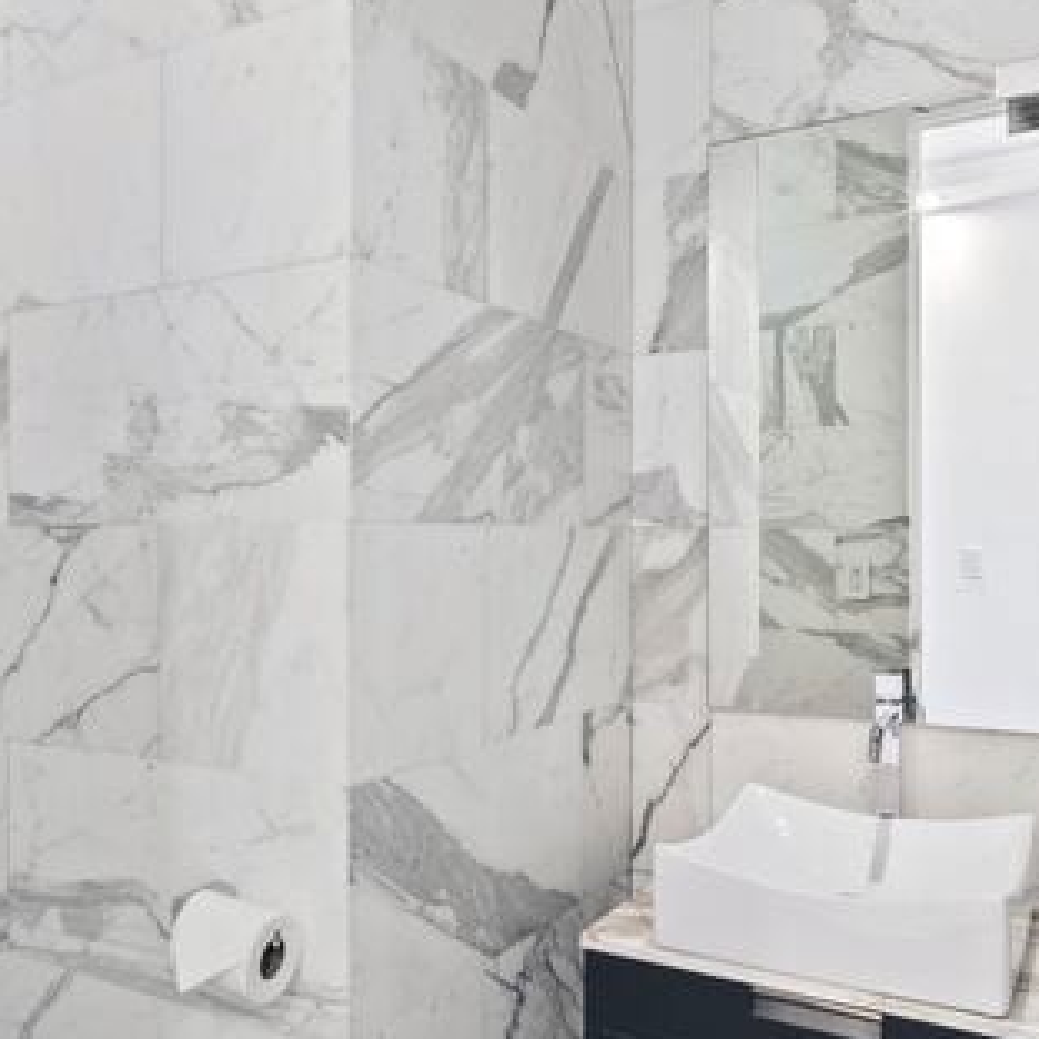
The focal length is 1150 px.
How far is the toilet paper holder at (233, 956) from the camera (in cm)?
138.5
